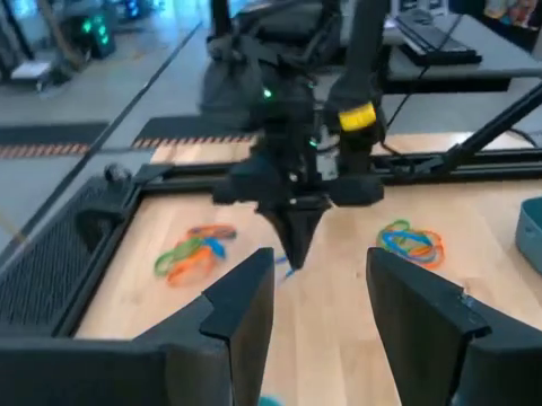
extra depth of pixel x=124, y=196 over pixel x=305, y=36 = 271 mm
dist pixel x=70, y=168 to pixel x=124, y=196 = 2120 mm
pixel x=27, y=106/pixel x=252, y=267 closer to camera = Pixel x=252, y=267
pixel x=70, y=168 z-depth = 2427 mm
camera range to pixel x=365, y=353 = 375 mm
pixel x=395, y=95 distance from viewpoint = 870 mm
